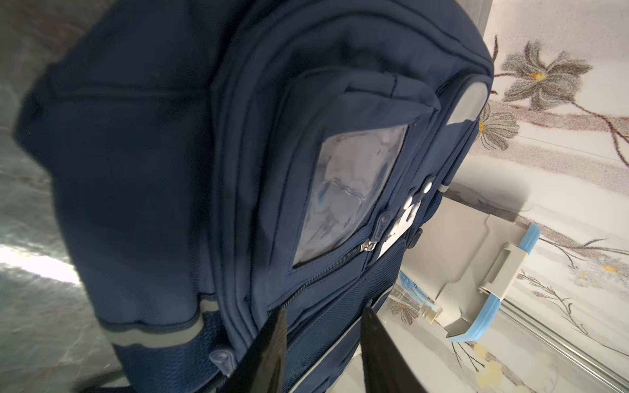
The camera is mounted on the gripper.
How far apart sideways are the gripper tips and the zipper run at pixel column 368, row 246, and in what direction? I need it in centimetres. 4.5 cm to the right
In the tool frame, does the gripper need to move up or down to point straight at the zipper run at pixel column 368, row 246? down
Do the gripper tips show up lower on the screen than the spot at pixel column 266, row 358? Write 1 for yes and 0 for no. 0
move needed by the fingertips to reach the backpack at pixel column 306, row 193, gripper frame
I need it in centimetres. 0.5 cm to the left; 4.3 cm up; 2.8 cm forward
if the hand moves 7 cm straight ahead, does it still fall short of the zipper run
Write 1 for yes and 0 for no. 1
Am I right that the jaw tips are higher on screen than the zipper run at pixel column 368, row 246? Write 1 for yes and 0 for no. 0
